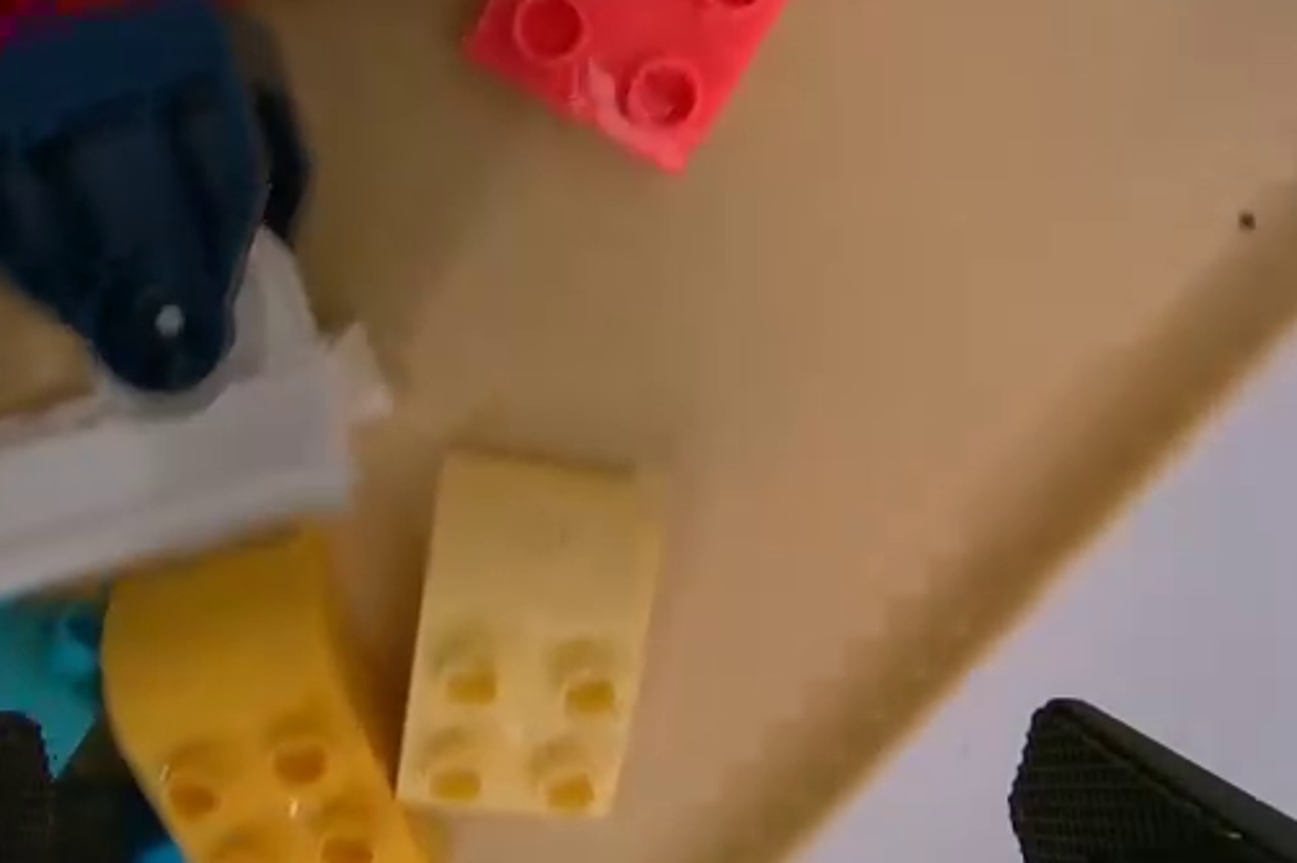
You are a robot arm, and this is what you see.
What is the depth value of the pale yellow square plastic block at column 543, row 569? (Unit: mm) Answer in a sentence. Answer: The z-distance from the camera to the pale yellow square plastic block at column 543, row 569 is 140 mm.
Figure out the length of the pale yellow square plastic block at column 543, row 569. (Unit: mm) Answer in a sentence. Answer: At full length, the pale yellow square plastic block at column 543, row 569 measures close to 50 mm.
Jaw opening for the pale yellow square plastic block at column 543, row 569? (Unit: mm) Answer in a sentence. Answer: The estimated width of the pale yellow square plastic block at column 543, row 569 is 32 mm.
